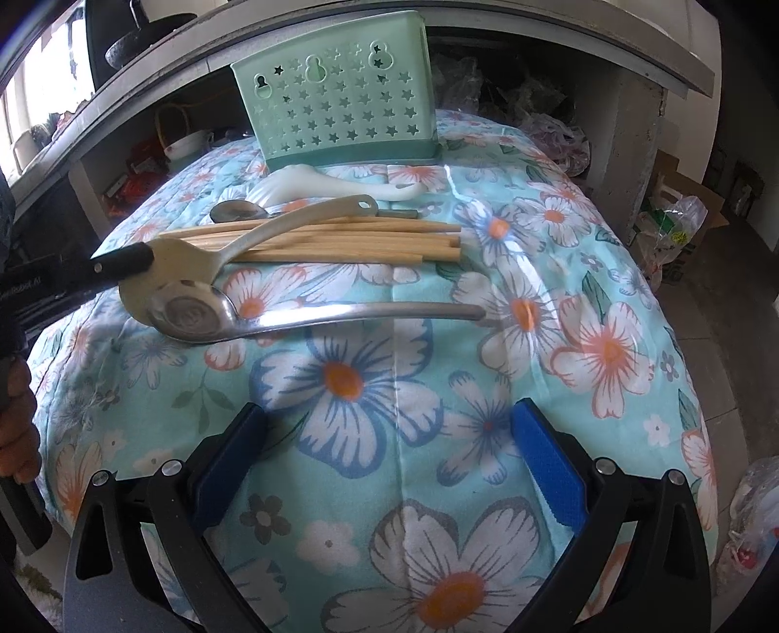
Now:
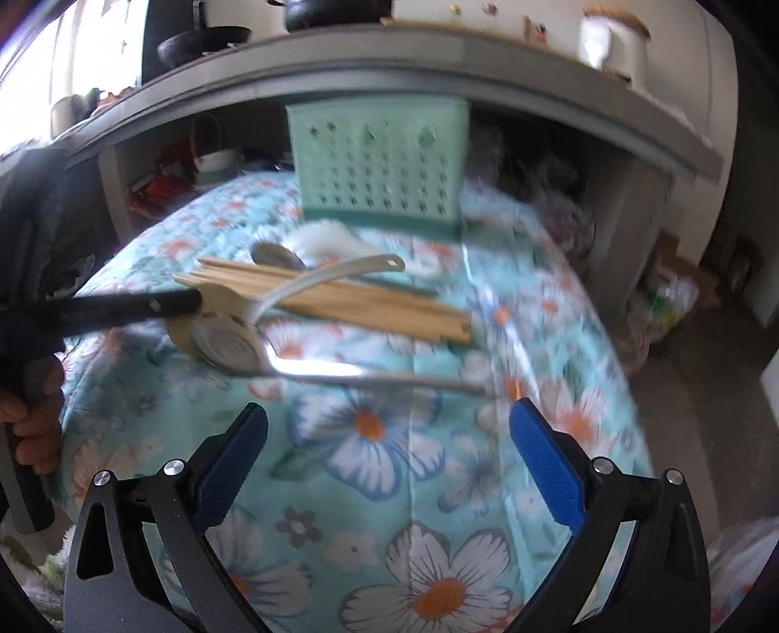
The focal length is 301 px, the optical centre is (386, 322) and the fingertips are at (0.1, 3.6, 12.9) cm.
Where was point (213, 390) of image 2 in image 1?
[169, 369]
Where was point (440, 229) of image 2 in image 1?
[416, 151]
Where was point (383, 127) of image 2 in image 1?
[332, 56]
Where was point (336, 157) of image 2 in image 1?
[289, 99]
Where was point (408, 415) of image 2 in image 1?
[390, 360]
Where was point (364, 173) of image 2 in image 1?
[322, 108]
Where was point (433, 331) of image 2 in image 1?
[415, 253]
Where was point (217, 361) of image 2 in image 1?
[176, 332]
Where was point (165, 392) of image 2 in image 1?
[127, 380]
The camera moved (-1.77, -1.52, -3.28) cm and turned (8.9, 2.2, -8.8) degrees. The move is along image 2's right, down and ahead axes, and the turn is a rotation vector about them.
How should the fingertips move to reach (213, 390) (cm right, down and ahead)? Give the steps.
In image 1: (169, 369)
Lens distortion: too large to triangulate
Estimated depth ~ 14.3 cm
Right of the camera ~ -9.6 cm
Down from the camera ~ 3.8 cm
From the fingertips = (right, down, depth) - fingertips = (-9.6, 3.8, 14.3) - (0.1, 3.6, 12.9) = (-9.7, 0.2, 1.4) cm
Would the fingertips close on that exact spot? no
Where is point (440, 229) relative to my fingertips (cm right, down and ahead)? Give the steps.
In image 1: (416, 151)
Lens distortion: too large to triangulate
Estimated depth ~ 28.9 cm
Right of the camera ~ 5.5 cm
Down from the camera ~ -9.3 cm
From the fingertips = (right, down, depth) - fingertips = (5.5, -9.3, 28.9) - (0.1, 3.6, 12.9) = (5.4, -12.9, 16.0) cm
Would the fingertips close on that exact spot? no
